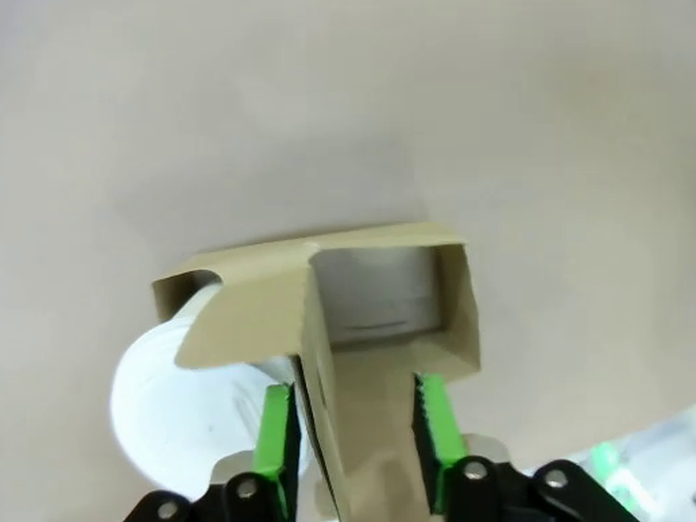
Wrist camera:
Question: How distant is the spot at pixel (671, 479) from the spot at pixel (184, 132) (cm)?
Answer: ~69.1 cm

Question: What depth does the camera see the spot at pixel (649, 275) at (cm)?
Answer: Looks like 37.4 cm.

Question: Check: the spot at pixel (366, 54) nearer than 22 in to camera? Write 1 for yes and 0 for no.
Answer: 1

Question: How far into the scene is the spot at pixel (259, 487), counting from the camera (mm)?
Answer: 96 mm from the camera.

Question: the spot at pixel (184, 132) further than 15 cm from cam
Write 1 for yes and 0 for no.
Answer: 1

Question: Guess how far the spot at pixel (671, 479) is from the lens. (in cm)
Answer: I'd estimate 50.6 cm.

